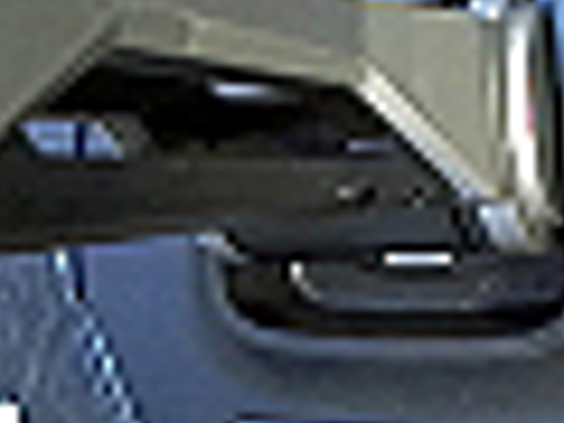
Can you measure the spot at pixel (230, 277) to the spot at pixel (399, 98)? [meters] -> 0.215 m
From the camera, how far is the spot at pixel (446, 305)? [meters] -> 0.473 m
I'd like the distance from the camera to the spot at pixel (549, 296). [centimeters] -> 43.7 cm
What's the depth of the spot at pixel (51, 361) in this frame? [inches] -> 39.2 in
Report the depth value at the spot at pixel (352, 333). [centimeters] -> 45.0 cm
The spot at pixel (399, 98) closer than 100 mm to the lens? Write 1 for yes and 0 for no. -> 0
